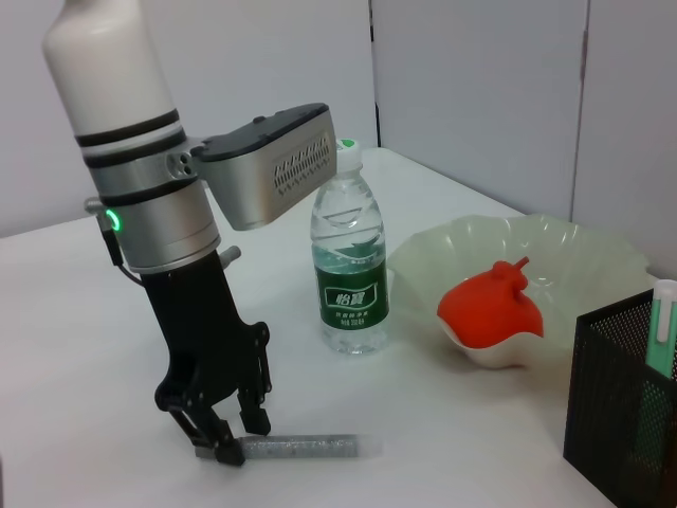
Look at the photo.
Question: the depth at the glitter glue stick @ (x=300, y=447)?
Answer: Maybe 44.2 centimeters.

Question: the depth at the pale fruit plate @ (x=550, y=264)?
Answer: Maybe 60.3 centimeters.

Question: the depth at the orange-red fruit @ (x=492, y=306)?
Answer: Maybe 48.8 centimeters.

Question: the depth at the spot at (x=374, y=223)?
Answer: Maybe 49.6 centimeters.

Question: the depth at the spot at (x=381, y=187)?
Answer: Maybe 87.1 centimeters.

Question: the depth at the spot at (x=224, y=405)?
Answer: Maybe 50.0 centimeters.

